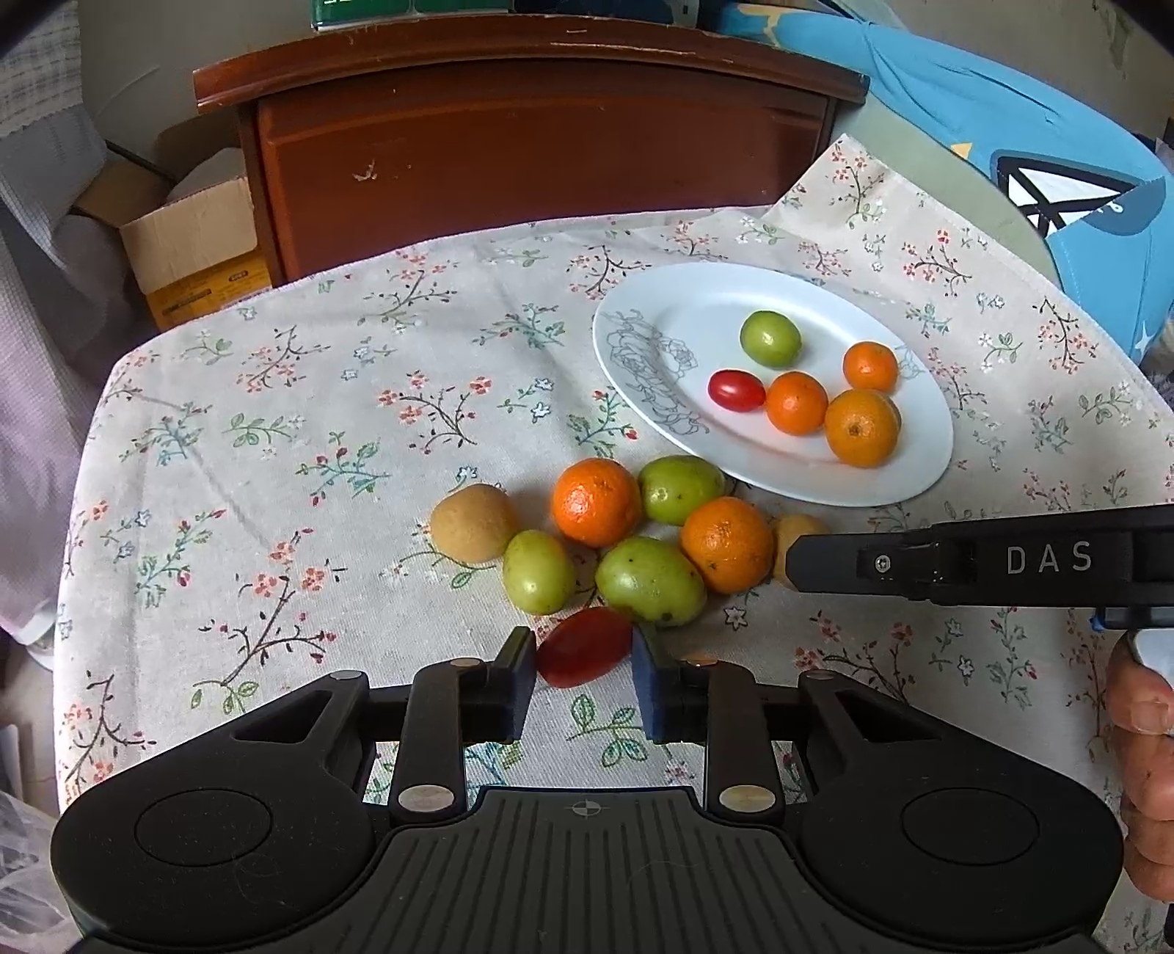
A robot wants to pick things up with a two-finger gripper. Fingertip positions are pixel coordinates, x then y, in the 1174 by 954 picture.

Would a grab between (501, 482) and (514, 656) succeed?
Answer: Yes

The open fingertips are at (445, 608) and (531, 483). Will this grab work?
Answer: Yes

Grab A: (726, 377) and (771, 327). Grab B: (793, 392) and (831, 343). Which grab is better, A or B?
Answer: A

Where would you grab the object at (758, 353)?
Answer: [[727, 357], [803, 358]]

